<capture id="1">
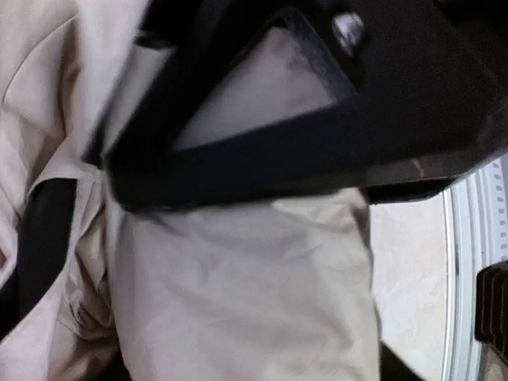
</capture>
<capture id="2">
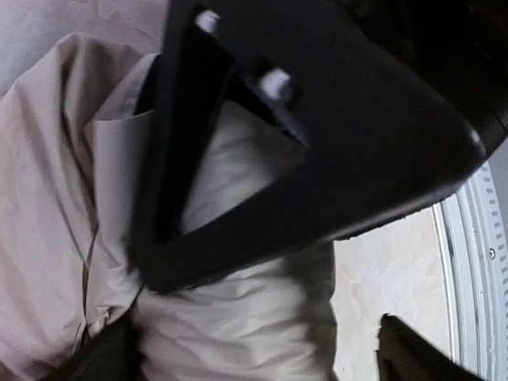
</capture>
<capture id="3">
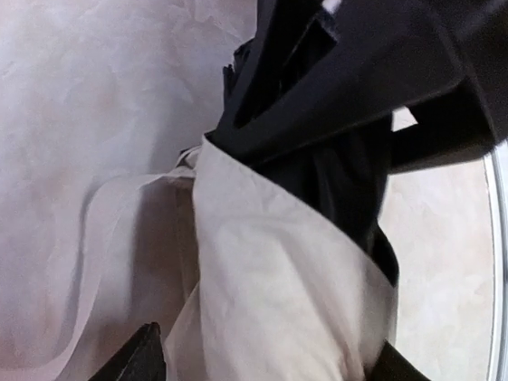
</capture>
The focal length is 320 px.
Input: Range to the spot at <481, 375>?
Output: 14.4 cm, roughly.
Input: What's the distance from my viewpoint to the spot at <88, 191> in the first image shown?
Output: 7.5 cm or so.
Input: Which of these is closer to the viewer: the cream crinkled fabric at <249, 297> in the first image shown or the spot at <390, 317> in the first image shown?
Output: It's the cream crinkled fabric at <249, 297> in the first image shown.
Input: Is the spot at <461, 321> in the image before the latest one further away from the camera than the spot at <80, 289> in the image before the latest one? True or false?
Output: true
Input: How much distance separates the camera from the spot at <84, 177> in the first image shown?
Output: I'd say 7.3 cm.
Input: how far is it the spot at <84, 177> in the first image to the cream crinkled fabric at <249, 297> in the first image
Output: Estimated: 5.0 cm.
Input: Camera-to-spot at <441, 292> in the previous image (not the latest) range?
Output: I'd estimate 18.2 cm.
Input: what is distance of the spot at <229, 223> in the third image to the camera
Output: The spot at <229, 223> in the third image sits about 8.3 cm away.
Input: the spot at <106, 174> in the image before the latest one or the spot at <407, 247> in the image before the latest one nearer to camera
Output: The spot at <106, 174> in the image before the latest one is closest.
